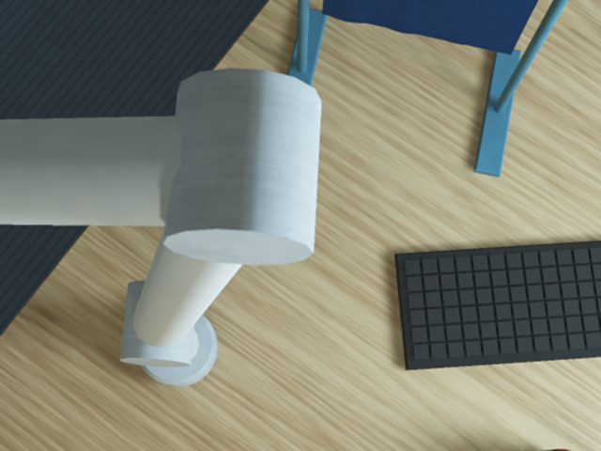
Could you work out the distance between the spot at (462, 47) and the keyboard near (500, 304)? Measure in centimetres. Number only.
31.9
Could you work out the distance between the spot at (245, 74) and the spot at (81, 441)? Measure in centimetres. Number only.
72.2
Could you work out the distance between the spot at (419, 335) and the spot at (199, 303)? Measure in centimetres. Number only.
46.5
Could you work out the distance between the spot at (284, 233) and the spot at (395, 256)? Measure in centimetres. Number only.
68.8
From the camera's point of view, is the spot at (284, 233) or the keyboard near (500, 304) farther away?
keyboard near (500, 304)
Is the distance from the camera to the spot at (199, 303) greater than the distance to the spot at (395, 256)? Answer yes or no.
no
